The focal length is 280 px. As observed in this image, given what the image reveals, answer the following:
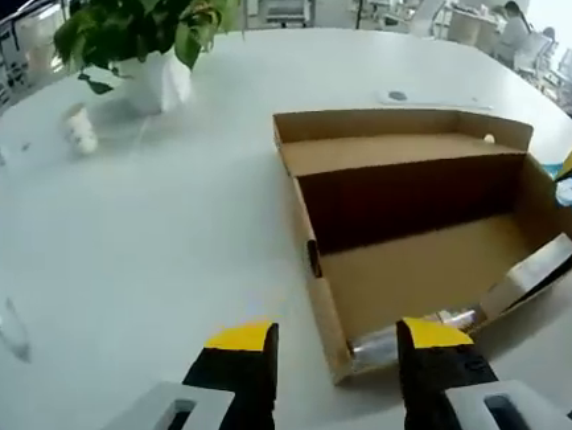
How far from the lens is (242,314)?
0.795 ft

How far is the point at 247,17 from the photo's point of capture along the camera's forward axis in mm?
2480

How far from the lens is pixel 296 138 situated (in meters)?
0.359

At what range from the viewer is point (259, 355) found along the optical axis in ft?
0.268

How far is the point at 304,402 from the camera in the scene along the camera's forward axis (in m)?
0.189

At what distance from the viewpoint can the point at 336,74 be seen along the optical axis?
1.836ft

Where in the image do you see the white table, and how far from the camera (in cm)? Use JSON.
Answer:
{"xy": [144, 228], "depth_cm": 30.9}

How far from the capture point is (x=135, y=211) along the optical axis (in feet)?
1.072

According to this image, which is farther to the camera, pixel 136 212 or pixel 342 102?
pixel 342 102

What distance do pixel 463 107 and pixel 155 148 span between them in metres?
0.606

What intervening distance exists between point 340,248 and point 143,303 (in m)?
0.213

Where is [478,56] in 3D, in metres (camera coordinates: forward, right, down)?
(0.786, 0.750, -0.645)

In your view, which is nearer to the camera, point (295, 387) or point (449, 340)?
point (449, 340)

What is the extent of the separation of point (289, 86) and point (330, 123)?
21.9cm

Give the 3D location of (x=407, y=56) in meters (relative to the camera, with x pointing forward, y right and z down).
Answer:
(0.676, 0.346, -0.477)

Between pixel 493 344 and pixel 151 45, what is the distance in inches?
23.69

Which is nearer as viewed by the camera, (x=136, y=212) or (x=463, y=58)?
(x=136, y=212)

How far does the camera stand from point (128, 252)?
0.288m
